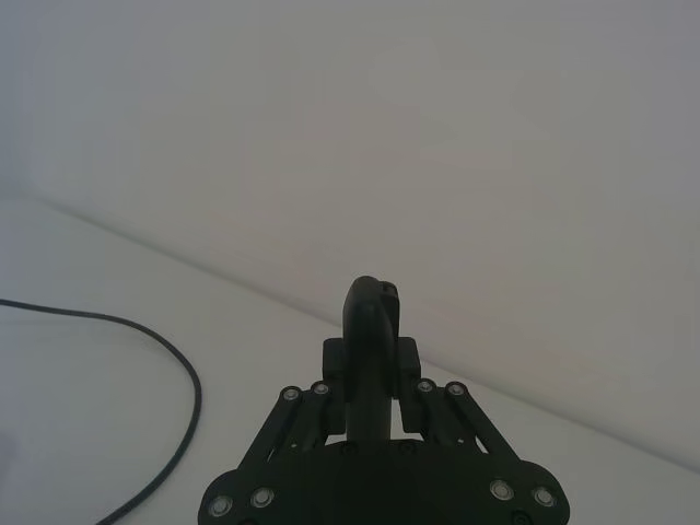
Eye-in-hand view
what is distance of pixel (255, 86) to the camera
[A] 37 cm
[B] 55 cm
A
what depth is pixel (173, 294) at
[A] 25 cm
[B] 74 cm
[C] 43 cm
C
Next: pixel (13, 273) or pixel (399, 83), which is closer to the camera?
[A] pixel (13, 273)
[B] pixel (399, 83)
B
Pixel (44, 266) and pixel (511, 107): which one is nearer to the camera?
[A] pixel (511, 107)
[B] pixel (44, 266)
A
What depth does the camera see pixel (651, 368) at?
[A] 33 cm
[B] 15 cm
A
